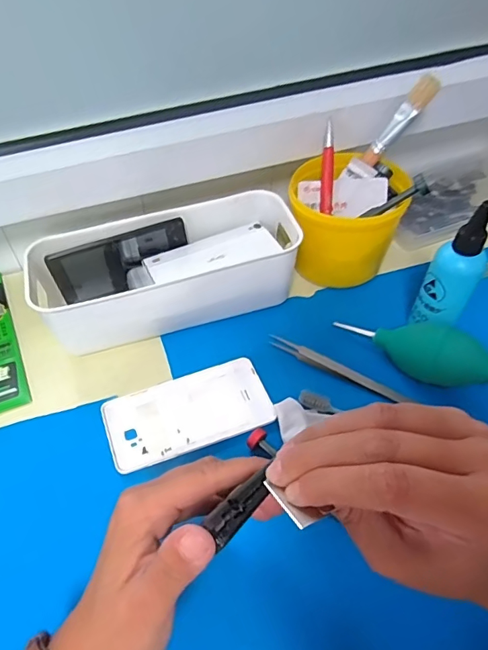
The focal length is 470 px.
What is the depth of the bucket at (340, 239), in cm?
46.7
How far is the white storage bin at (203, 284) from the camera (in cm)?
46.5
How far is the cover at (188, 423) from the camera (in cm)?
41.3
